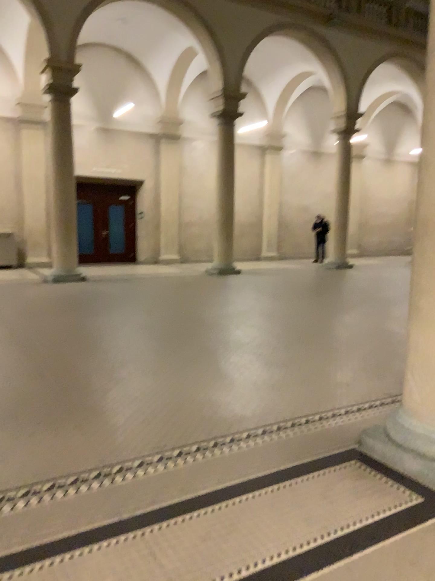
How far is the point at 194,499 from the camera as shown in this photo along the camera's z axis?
94.4 inches

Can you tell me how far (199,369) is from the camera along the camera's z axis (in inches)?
174

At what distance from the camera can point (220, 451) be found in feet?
9.53

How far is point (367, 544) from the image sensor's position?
2.09 m

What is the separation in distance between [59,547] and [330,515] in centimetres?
123

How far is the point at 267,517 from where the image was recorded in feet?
7.43

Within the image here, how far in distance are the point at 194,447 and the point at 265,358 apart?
1.91 m

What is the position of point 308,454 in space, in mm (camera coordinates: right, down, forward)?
(550, 1018, 2898)

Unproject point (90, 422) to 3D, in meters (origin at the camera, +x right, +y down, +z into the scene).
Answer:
(-0.86, 0.94, 3.28)

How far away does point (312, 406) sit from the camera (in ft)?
11.9

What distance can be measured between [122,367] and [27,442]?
1489 mm

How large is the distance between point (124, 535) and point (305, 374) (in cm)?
252

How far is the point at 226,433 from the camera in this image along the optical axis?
10.3 feet

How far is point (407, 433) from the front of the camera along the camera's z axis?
2812 mm

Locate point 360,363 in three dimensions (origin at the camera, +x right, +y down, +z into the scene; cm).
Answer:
(136, 75, 459)

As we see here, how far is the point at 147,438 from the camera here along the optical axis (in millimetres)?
3070

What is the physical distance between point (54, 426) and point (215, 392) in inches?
49.7

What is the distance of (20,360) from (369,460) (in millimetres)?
3197
